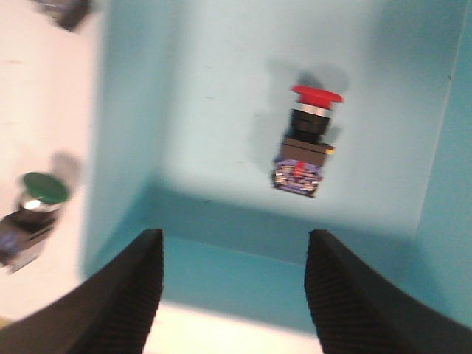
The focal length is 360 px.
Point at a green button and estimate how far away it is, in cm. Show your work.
Location: (45, 187)
Opposite edges: (24, 177), (67, 199)
Span in pixels = sqrt((67 - 24)^2 + (199 - 177)^2) = 48 px
Real span ≈ 3.6 cm
Distance from the camera = focal length * real span / span in pixels = 360 * 3.6 / 48 = 27.0 cm
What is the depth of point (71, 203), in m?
0.31
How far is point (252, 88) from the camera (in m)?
0.29
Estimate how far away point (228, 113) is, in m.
0.29
